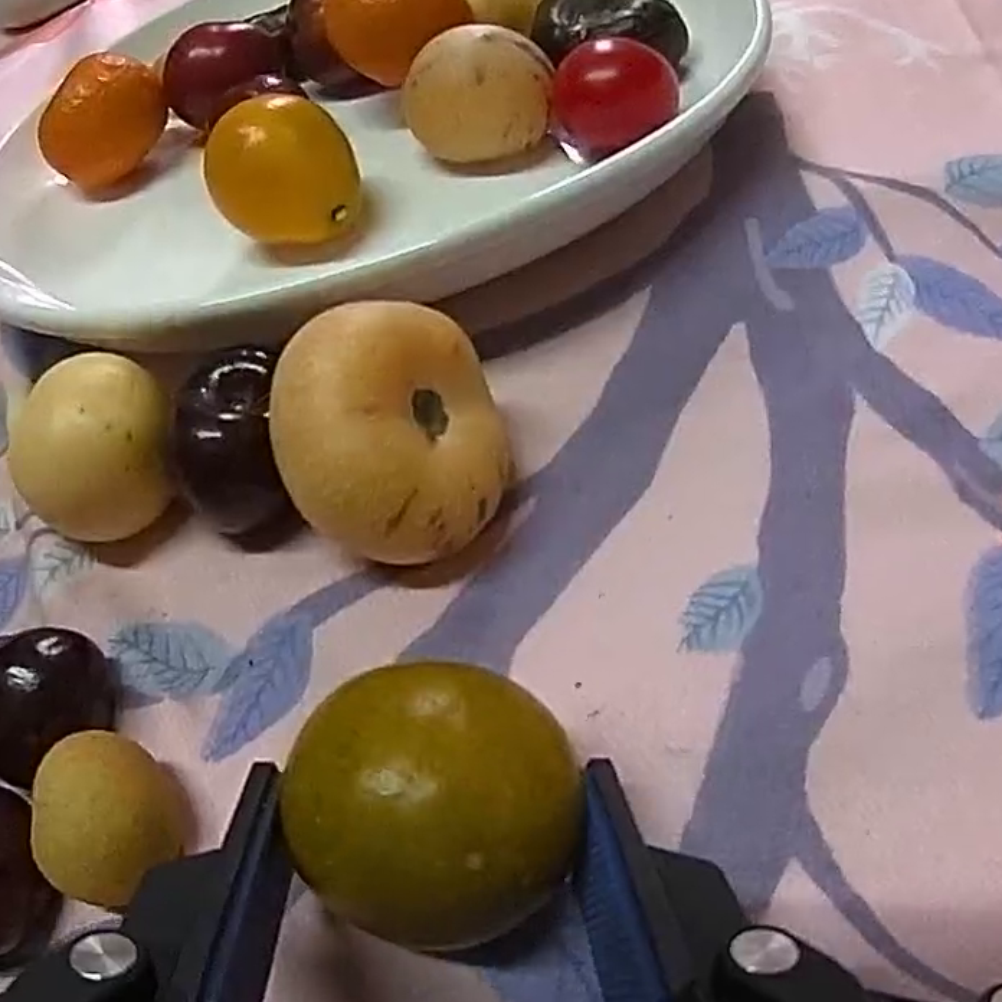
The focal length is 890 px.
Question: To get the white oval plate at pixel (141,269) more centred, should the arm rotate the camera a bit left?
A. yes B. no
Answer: A

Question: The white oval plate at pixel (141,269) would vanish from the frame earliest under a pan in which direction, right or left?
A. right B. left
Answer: A

